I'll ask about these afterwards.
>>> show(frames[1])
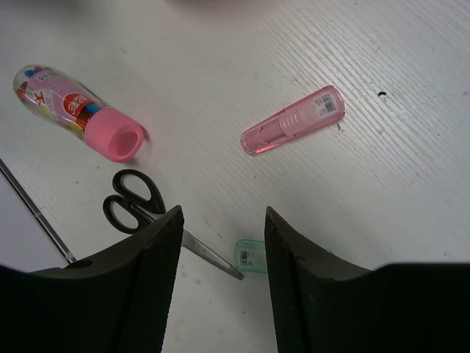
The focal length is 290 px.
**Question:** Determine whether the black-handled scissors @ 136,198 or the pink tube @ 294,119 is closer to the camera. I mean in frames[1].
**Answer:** The pink tube.

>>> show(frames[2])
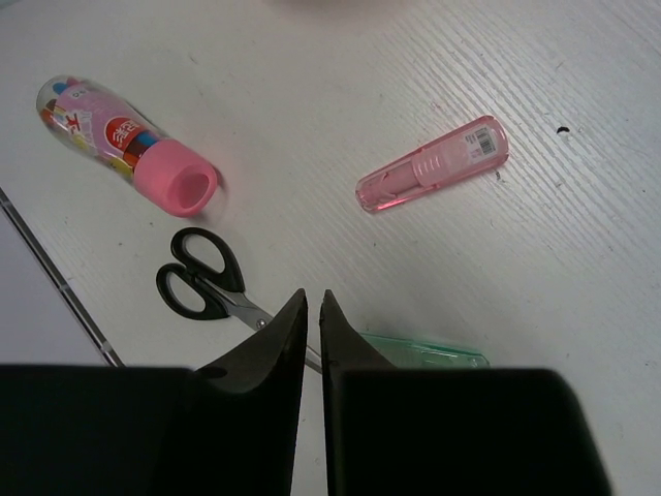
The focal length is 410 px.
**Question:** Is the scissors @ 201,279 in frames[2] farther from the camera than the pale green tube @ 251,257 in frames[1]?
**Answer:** Yep.

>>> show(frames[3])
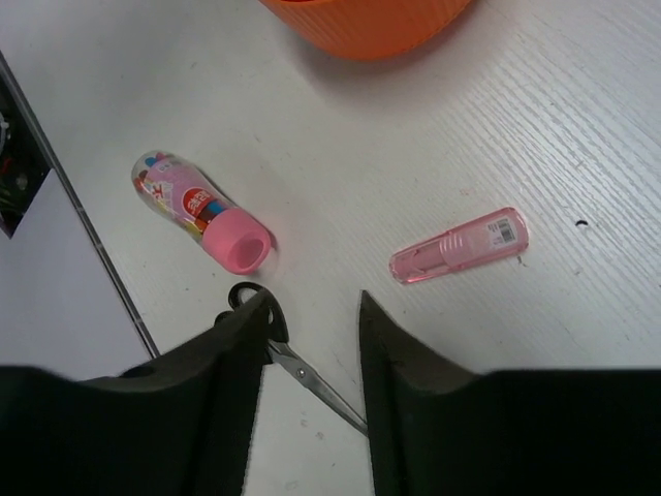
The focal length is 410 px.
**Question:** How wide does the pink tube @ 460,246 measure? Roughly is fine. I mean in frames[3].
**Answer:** 1 inch.

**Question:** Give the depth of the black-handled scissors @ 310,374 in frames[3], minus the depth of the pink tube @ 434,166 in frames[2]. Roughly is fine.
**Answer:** 3 inches.

